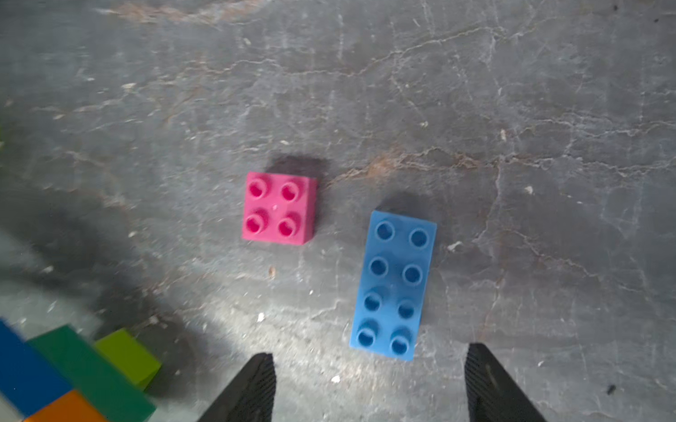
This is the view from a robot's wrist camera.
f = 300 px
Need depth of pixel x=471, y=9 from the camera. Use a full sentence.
From where the picture was taken, pixel x=471, y=9 is about 15.1 cm away.

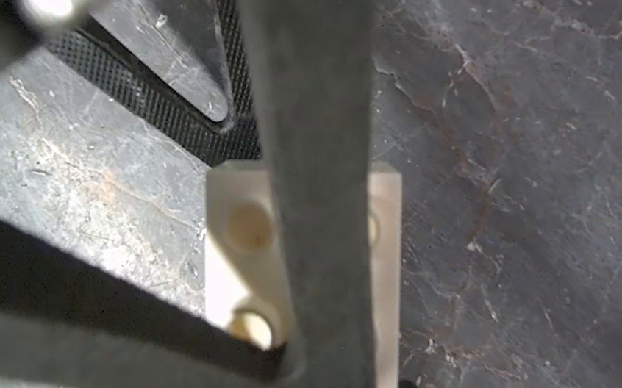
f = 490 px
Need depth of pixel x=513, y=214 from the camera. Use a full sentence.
From where the picture was taken, pixel x=513, y=214 is about 16.0 cm away.

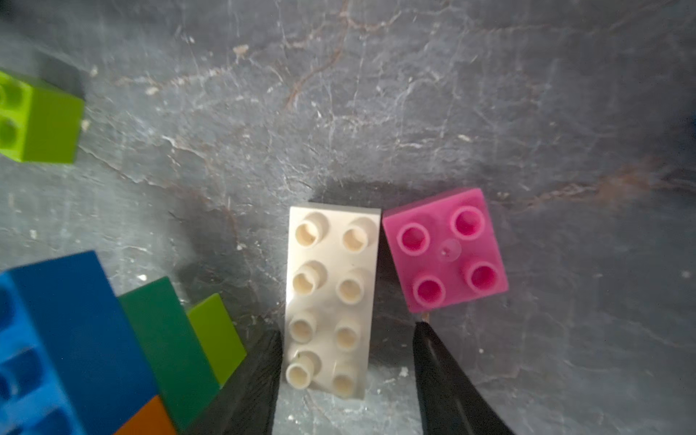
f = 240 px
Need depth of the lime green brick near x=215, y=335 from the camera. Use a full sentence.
From where the picture was taken, the lime green brick near x=215, y=335 is about 10.5 cm away.

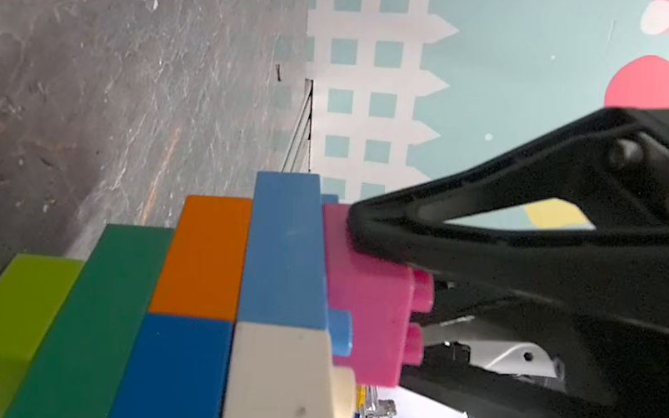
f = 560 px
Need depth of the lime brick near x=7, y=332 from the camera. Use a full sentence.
From where the picture was taken, the lime brick near x=7, y=332 is about 10.7 cm away.

